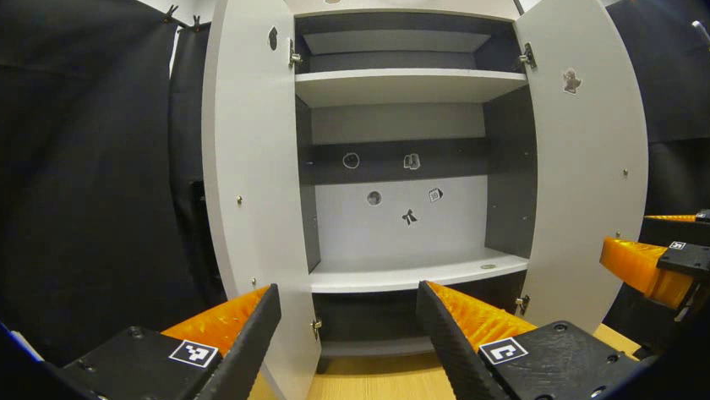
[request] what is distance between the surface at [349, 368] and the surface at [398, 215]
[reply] Straight line: 18.8 in.
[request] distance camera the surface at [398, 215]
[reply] Its depth is about 27.2 in.
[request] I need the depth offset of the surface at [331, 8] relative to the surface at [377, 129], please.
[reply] Just about -11.3 in.
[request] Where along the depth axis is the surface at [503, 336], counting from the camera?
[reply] That's 3.3 in.
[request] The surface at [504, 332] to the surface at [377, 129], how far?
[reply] approx 24.1 in
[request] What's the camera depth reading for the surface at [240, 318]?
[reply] 4.5 in from the camera.
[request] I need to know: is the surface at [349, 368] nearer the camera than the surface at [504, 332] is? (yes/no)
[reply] No.
